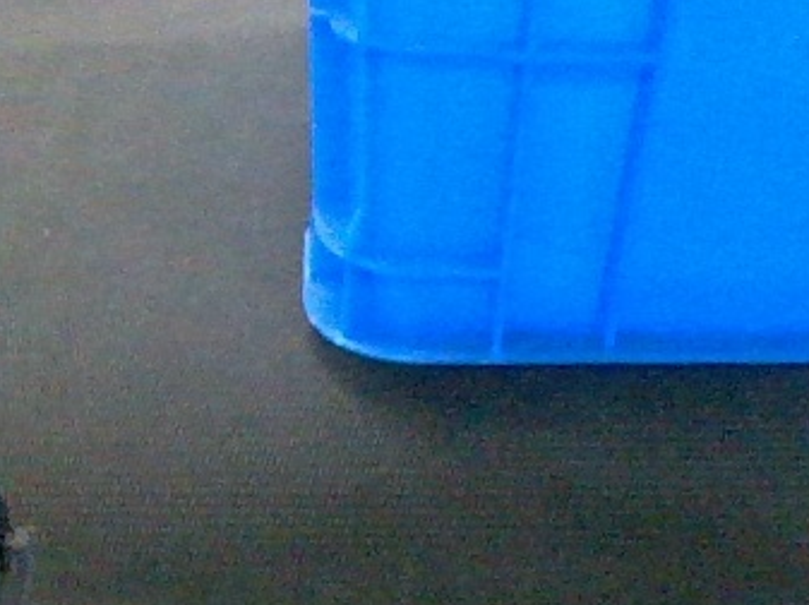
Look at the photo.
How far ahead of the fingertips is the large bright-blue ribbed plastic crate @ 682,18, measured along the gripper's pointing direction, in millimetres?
127 mm

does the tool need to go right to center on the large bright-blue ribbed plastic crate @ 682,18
Yep

